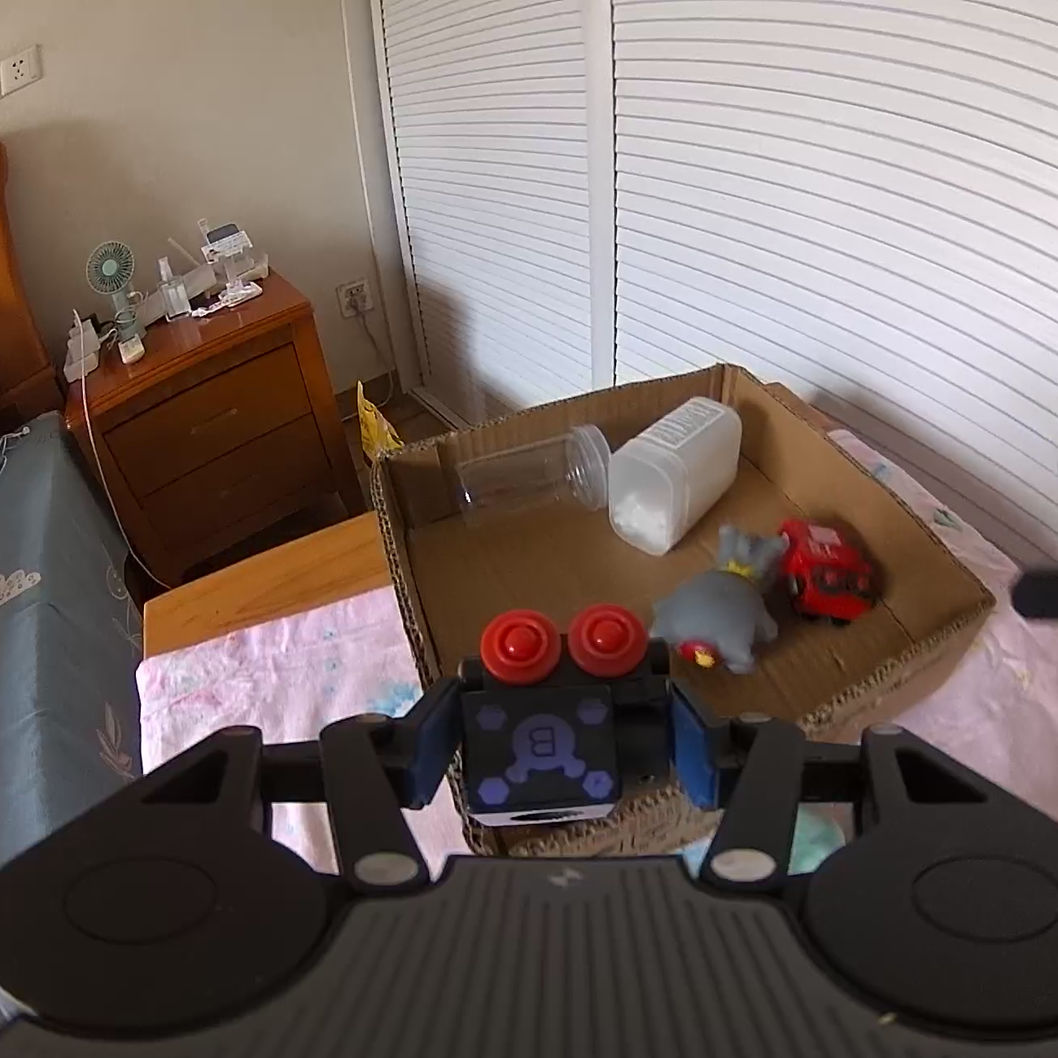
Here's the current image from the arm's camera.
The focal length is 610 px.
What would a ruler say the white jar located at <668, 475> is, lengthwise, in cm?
10.1 cm
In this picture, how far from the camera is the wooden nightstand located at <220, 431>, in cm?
93.3 cm
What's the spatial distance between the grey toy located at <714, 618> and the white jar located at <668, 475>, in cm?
8.8 cm
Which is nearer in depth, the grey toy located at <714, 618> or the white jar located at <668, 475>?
The grey toy
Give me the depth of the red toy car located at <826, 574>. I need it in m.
0.293 m
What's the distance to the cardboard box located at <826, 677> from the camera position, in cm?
28.7 cm
